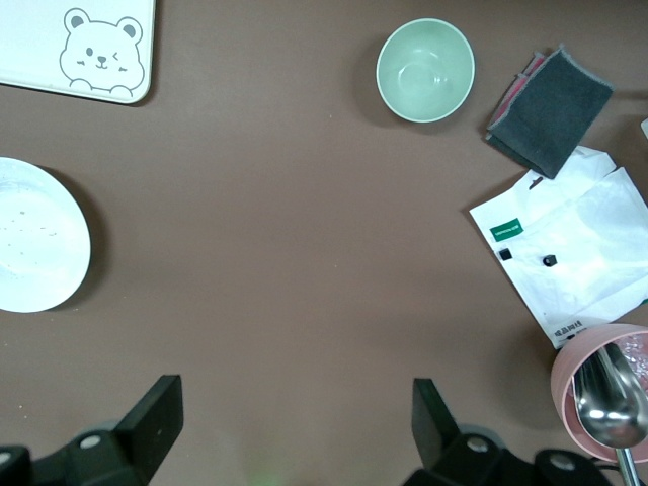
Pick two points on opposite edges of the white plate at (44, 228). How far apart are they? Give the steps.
Physical size ≈ 20.3 cm
Opposite edges: (45, 172), (45, 309)
Apparent size = 309 - 172 = 137 px
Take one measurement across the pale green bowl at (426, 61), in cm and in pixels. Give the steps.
Physical size ≈ 12.0 cm
Opposite edges: (377, 70), (474, 70)
Apparent size = 474 - 377 = 97 px
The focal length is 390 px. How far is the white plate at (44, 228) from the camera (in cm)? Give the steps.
Depth = focal length * physical size / apparent size = 390 * 20.3 / 137 = 57.8 cm
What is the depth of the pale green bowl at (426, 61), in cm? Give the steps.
Depth = focal length * physical size / apparent size = 390 * 12.0 / 97 = 48.2 cm
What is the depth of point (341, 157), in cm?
55.6
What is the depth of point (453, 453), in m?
0.103
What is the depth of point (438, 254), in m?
0.582
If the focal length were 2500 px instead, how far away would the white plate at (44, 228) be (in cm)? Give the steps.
Depth = focal length * physical size / apparent size = 2500 * 20.3 / 137 = 370.4 cm
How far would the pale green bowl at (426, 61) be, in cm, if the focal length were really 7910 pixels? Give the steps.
Depth = focal length * physical size / apparent size = 7910 * 12.0 / 97 = 978.6 cm
